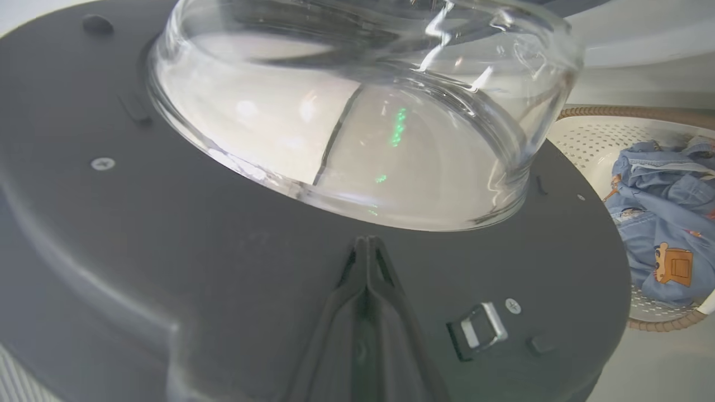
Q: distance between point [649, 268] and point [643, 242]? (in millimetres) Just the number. 34
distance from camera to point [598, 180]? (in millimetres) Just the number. 435
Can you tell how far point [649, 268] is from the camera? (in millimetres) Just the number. 325
